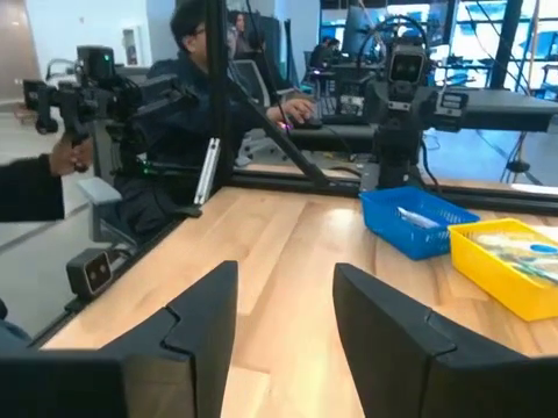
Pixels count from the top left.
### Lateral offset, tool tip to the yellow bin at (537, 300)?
Right 28.6 cm

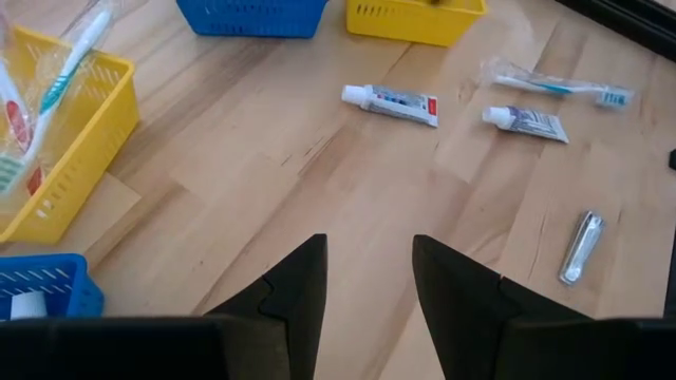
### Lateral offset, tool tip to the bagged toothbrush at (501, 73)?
Right 17.7 cm

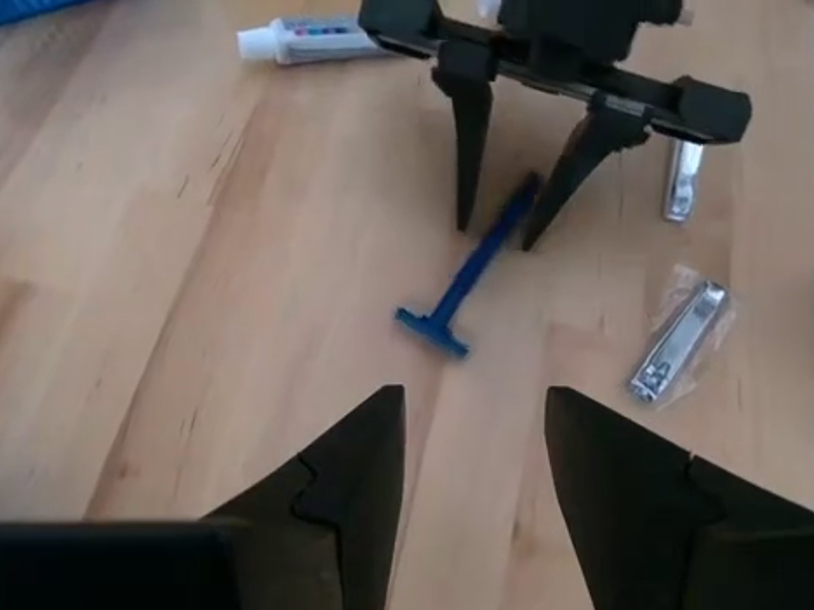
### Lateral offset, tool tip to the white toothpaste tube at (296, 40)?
Left 8.5 cm

